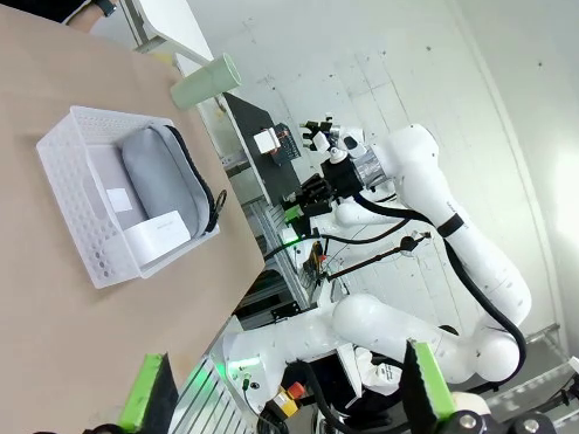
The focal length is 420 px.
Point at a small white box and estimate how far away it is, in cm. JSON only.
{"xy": [164, 235], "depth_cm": 53.6}
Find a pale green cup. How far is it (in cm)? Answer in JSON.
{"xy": [207, 82], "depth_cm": 96.3}
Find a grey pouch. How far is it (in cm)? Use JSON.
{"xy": [160, 173], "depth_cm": 63.9}
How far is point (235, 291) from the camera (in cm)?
88.2
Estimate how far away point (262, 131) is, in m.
2.32
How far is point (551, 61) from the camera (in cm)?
212.4
